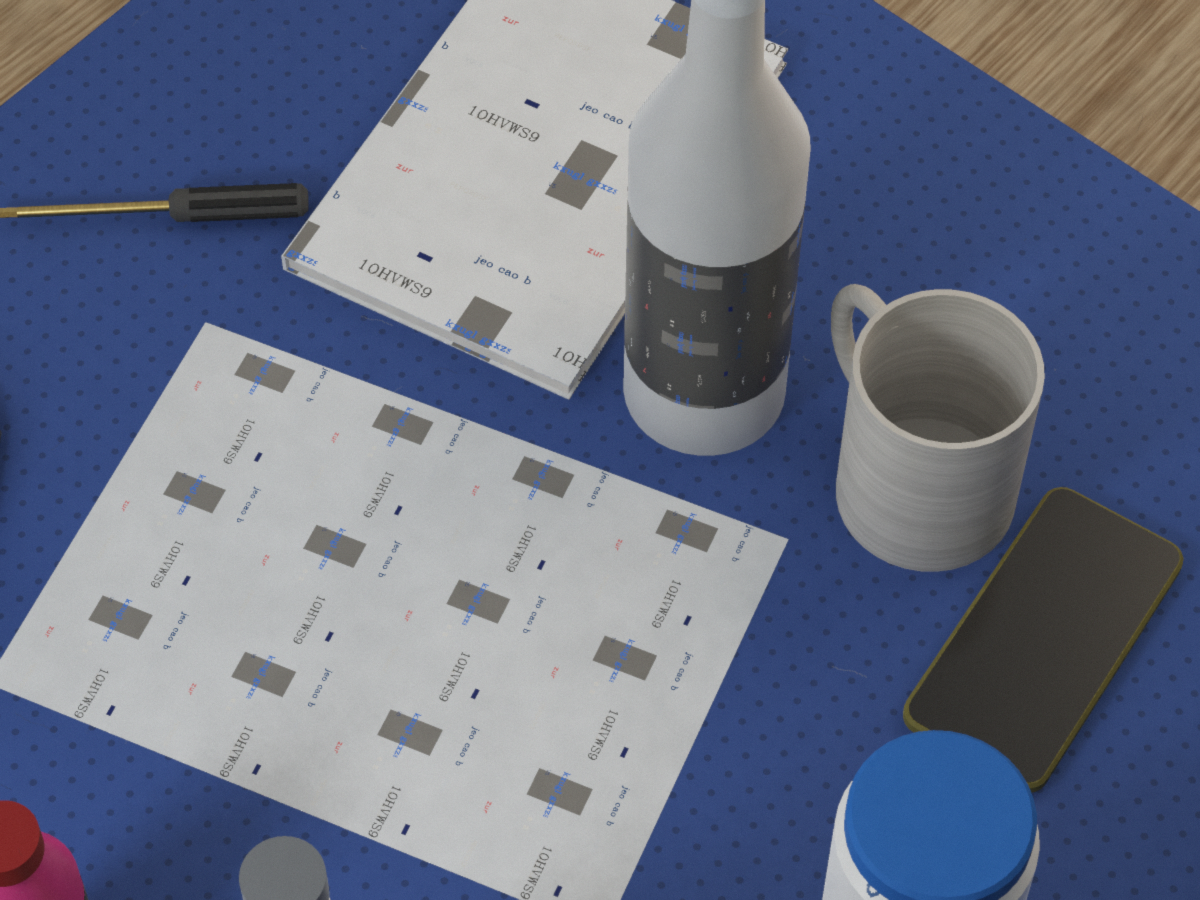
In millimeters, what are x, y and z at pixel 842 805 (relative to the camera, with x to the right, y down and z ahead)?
(94, 137, 1201)

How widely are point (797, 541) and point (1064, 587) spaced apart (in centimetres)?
12.2

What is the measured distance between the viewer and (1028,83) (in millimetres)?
2528

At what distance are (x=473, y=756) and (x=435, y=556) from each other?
0.335 ft

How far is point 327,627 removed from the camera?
138.7 cm

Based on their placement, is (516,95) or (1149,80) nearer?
(516,95)

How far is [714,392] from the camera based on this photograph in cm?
139.1

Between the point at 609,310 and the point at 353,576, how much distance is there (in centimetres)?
18.0

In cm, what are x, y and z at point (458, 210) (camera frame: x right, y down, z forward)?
(-6.8, -11.5, 149.5)

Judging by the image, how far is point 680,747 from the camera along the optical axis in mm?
1356

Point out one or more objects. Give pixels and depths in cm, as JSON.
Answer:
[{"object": "phone", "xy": [1046, 633], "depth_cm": 137.8}]

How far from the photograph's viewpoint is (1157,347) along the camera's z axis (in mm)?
1469

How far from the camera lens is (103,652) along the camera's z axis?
1.38 metres

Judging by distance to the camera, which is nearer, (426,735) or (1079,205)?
(426,735)

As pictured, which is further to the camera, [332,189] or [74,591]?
[332,189]

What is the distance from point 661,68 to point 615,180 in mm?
73

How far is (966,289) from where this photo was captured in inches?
58.52

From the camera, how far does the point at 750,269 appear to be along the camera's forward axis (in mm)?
1315
